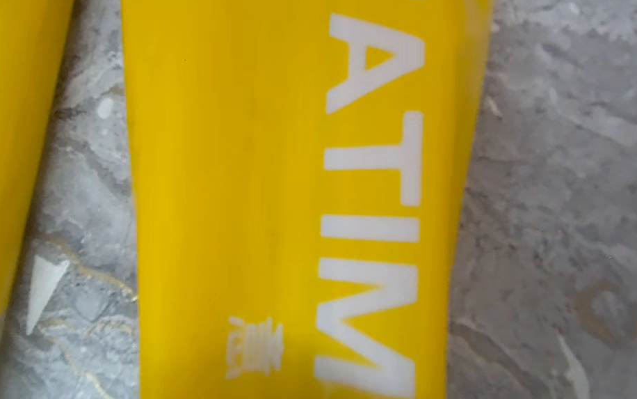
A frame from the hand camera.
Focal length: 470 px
Query: Calculate the distance from the outer yellow bag at pixel [277, 138] to the spot at [143, 77].
Result: 1.1 inches
Query: Is the spot at [79, 127] farther from the camera than the outer yellow bag at pixel [277, 138], or is it the other way around?
Result: the spot at [79, 127]
Query: Let me know the depth of the spot at [622, 181].
Result: 4.1 inches
Query: Estimate the camera's range to the spot at [138, 207].
Result: 3.2 inches
Query: Which one is less deep in the scene, the spot at [80, 259] or the spot at [200, 53]?
Result: the spot at [200, 53]
